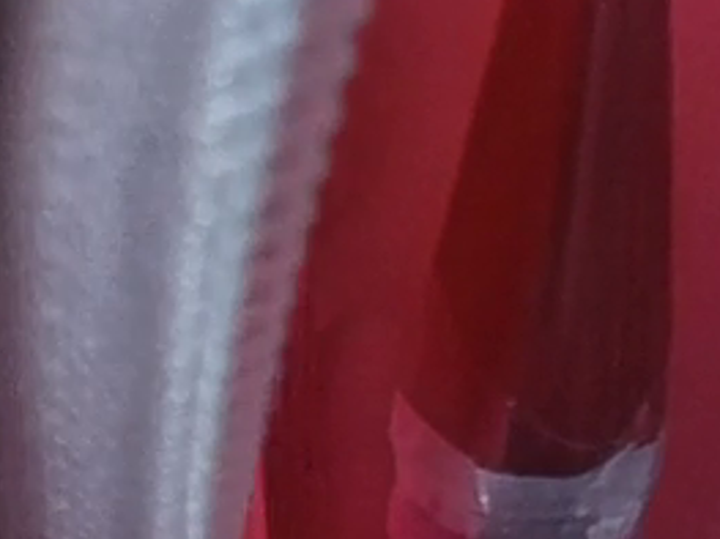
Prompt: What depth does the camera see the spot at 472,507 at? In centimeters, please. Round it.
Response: 7

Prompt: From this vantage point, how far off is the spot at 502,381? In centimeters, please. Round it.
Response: 7

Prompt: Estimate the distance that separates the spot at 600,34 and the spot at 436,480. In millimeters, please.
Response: 37

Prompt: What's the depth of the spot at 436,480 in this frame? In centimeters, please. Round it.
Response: 7

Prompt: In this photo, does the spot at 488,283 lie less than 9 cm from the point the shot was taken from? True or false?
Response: true

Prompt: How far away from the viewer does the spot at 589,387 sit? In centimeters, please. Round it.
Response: 7

